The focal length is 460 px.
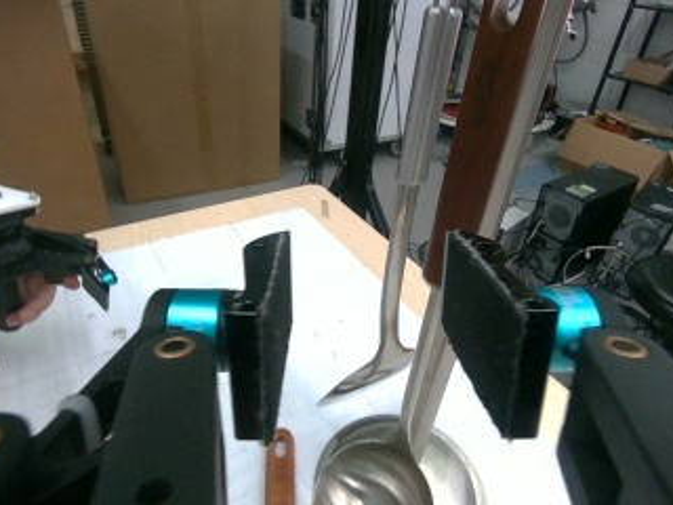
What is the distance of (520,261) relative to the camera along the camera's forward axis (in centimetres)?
179.7

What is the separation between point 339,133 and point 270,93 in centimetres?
41.1

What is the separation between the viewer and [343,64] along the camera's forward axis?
2.032 m

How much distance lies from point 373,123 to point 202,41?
0.810 m

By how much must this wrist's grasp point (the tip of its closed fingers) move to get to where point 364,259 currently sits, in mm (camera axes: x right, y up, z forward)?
(37, -5, 592)

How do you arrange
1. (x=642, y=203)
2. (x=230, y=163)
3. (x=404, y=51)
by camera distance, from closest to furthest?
(x=642, y=203)
(x=230, y=163)
(x=404, y=51)

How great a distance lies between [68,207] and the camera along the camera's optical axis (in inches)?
54.48

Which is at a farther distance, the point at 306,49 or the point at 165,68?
the point at 306,49

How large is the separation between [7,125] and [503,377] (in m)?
1.473

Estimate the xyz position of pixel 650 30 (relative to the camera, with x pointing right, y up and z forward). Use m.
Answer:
(1.799, 1.273, 2.655)

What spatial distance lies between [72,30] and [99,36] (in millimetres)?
692

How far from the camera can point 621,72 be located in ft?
8.690

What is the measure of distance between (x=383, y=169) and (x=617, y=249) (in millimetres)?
1204

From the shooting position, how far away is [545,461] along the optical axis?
431mm

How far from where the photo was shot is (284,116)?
2552 mm

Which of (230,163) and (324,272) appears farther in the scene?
(230,163)

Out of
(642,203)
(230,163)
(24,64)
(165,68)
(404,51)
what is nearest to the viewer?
(24,64)

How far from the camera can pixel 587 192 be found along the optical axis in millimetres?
1588

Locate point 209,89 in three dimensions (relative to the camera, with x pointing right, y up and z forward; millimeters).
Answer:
(-531, 679, 1880)

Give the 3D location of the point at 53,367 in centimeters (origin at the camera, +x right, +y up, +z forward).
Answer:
(-30.5, -12.3, 48.0)

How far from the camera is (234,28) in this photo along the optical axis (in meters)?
1.802

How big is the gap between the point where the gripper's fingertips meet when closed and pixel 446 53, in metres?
0.179

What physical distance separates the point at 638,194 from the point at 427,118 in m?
1.714

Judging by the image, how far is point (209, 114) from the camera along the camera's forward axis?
193.6 cm

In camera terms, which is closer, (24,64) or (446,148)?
(24,64)

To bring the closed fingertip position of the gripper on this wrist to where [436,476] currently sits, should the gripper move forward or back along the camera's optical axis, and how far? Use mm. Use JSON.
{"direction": "forward", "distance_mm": 287}

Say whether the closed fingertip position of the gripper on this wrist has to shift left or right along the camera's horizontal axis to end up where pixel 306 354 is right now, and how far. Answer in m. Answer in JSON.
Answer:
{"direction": "left", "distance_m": 0.040}
